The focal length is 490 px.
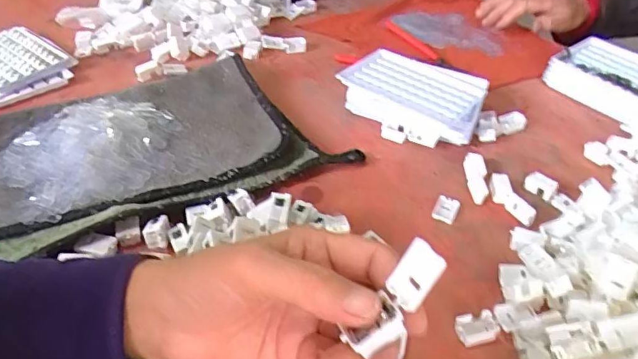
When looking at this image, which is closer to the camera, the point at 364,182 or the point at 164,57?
the point at 364,182

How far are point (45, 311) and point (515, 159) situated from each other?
1.354 feet

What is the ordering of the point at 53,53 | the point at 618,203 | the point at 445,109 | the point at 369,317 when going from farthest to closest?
the point at 53,53 → the point at 445,109 → the point at 618,203 → the point at 369,317

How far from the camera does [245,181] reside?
428 millimetres

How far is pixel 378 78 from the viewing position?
0.509 metres

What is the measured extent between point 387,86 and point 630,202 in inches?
9.35

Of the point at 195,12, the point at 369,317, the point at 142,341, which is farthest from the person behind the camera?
the point at 195,12

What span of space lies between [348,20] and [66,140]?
15.09 inches

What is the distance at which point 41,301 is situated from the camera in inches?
10.45

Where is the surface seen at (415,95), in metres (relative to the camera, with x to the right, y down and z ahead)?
(0.099, -0.086, 0.502)

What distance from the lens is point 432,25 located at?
66.7 cm

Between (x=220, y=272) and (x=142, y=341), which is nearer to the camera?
(x=220, y=272)

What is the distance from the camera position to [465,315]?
340 millimetres

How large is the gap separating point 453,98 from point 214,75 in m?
0.258

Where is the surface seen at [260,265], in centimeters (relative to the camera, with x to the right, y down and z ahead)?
(-2.6, 3.7, 21.4)

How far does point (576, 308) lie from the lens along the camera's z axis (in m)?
0.314

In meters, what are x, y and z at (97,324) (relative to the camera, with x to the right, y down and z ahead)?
(-0.111, 0.073, 0.246)

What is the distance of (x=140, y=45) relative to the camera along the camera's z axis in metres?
0.592

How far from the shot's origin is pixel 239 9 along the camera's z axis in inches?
24.76

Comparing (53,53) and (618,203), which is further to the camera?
(53,53)

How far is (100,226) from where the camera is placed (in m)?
0.363

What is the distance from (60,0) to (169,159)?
46.6 cm

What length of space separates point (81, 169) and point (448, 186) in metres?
0.319
